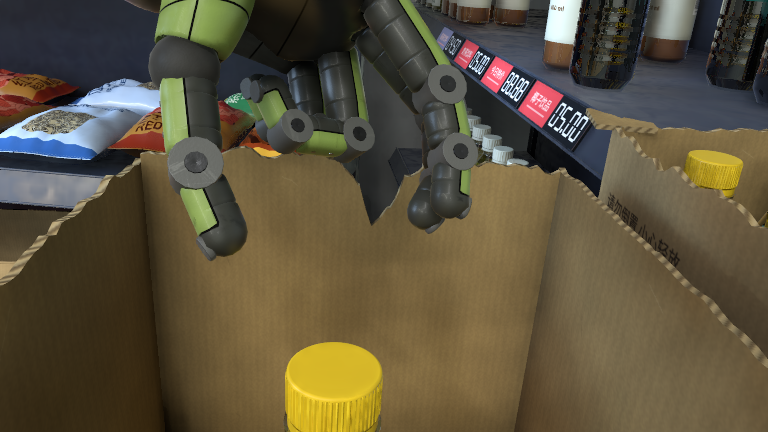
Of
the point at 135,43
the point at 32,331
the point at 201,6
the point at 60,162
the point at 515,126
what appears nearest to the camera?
the point at 201,6

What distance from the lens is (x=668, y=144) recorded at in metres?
0.427

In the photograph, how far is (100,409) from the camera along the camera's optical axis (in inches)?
12.91

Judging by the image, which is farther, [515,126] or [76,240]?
[515,126]

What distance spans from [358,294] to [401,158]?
3.895 ft

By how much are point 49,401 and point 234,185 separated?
16.3 cm

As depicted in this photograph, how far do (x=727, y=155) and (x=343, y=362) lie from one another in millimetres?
308

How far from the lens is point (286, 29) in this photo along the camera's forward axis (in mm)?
256

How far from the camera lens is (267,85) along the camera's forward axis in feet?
0.796

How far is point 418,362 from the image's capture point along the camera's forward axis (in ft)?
1.475

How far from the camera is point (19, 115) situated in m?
0.924

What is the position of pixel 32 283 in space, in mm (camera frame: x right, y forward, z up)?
(-139, 251, -27)

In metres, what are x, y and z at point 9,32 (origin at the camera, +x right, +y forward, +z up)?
(-0.674, 1.141, 0.330)

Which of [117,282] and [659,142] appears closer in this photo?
[117,282]

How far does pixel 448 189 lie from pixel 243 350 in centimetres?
26.2

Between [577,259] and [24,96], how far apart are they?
0.990 metres

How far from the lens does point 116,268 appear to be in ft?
1.137

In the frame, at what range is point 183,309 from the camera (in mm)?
418

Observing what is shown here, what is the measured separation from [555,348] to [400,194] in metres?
0.137

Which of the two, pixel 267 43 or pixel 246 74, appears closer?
pixel 267 43

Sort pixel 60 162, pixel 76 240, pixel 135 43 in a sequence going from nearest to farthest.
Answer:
pixel 76 240
pixel 60 162
pixel 135 43

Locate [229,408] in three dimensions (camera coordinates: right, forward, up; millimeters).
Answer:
(-110, 451, -137)

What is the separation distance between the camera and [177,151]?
19.5 centimetres
